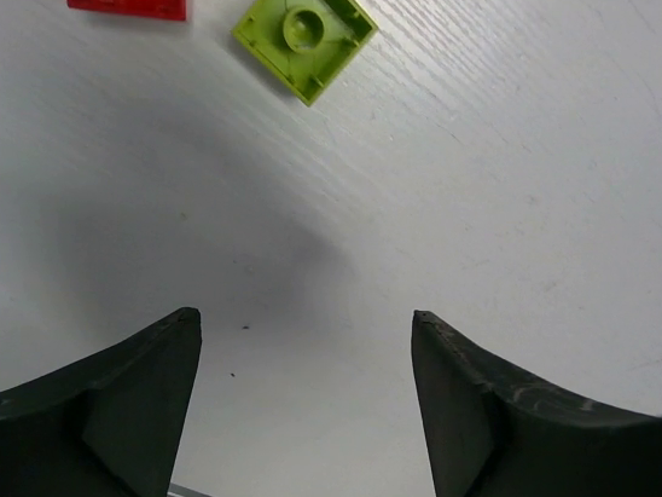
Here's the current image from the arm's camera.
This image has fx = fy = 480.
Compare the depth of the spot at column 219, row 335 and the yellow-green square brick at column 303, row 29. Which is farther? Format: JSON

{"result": "spot at column 219, row 335"}

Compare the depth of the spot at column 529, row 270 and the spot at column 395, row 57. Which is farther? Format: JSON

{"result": "spot at column 529, row 270"}

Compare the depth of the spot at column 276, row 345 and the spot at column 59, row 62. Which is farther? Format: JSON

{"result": "spot at column 276, row 345"}

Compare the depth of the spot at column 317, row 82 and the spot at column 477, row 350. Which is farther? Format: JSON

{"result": "spot at column 317, row 82"}

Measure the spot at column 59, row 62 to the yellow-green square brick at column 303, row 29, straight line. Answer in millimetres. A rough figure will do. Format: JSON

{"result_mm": 81}

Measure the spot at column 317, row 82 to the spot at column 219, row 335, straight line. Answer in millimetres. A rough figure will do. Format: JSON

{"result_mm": 118}

